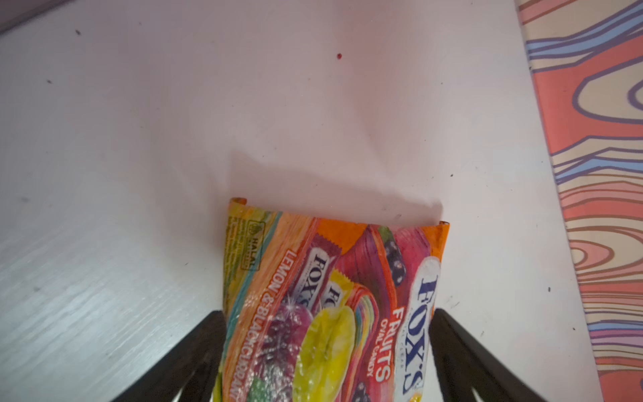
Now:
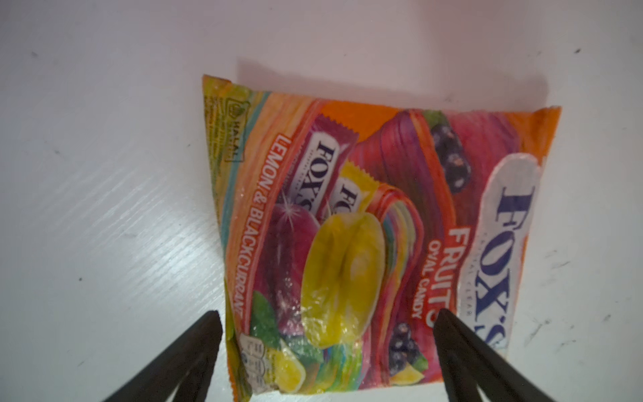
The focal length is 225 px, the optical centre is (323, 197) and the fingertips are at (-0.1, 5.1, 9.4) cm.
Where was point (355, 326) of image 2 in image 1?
[331, 393]
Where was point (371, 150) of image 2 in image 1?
[350, 260]
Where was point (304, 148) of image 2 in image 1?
[306, 260]
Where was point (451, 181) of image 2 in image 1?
[395, 278]
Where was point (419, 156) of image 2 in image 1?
[377, 263]
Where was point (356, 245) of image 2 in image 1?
[336, 331]
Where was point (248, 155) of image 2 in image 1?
[263, 265]
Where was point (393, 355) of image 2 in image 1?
out of view
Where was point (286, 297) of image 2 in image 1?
[281, 378]
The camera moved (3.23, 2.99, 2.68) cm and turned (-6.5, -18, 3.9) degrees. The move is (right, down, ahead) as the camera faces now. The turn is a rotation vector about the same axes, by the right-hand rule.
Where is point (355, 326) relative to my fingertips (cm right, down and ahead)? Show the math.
Match in image 1: (331, 393)
Lens distortion: small
Corrected for the turn = (331, 393) rotated by (6.5, 18, -3.9) degrees = (414, 360)
Parallax in x = 414 − 355 = 59 px
Pixels from centre = 414 − 323 = 91 px
Depth = (focal length × move right − pixels from centre × move ahead) ÷ parallax = (225 × 3.23 − 91 × 2.68) ÷ 59 = (726.75 − 243.88) ÷ 59 = 482.87 ÷ 59 = 8.2 cm
Right of the camera ≈ 1.2 cm
Down from the camera ≈ 4.4 cm
From the fingertips = (right, down, depth) − fingertips = (1.2, 4.4, 8.2) − (-0.1, 5.1, 9.4) = (1.3, -0.7, -1.2) cm
Is that point where the fingertips would close? maybe
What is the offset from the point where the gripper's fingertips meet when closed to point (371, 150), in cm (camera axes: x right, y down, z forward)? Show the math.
Match in image 1: (350, 260)
Lens distortion: small, but non-square pixels can throw off triangulation
Depth ≈ 7.8 cm
Right of the camera = (x − centre x) × depth ÷ focal length = (371 − 323) × 7.8 ÷ 225 = 1.7 cm
Down from the camera = (y − centre y) × depth ÷ focal length = (150 − 197) × 7.8 ÷ 225 = -1.6 cm
From the fingertips = (right, down, depth) − fingertips = (1.7, -1.6, 7.8) − (-0.1, 5.1, 9.4) = (1.8, -6.7, -1.6) cm
Is that point where the fingertips would close? no
